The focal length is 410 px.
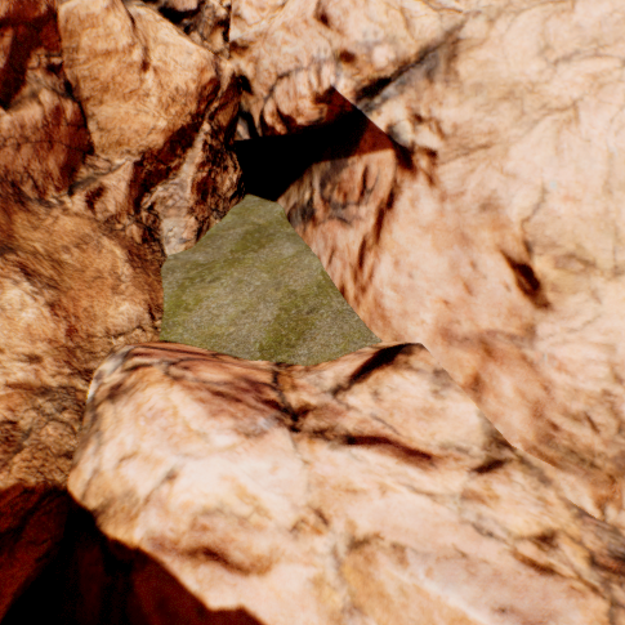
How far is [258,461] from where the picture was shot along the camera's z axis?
686 cm

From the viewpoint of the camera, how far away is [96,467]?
6.67 metres

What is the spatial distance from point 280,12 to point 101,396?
10528mm

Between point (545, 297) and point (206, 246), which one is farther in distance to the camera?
point (206, 246)

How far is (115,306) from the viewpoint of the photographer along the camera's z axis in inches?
370

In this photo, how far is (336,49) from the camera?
985 cm

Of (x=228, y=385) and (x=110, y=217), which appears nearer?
(x=228, y=385)

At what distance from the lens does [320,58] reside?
1038 cm

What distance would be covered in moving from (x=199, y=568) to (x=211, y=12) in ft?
44.4

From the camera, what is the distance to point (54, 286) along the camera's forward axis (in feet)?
25.6

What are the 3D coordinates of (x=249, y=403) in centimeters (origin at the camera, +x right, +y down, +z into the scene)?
(-119, 174, 775)

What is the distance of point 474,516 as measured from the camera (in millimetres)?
6639

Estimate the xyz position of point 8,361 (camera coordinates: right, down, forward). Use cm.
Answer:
(-482, 79, 658)

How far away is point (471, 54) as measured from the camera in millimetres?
8385

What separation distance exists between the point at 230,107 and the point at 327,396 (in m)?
9.43

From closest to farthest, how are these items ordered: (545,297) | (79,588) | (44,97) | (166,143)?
(79,588)
(545,297)
(44,97)
(166,143)

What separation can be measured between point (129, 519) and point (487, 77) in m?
10.0

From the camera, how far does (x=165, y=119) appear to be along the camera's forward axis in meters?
10.5

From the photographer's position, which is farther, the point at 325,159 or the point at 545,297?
the point at 325,159

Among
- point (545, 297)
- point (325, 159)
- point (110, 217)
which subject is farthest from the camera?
point (325, 159)

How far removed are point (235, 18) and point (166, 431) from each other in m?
11.7

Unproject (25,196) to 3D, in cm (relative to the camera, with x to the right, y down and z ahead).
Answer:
(-570, -229, 831)

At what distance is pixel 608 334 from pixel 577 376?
83 centimetres
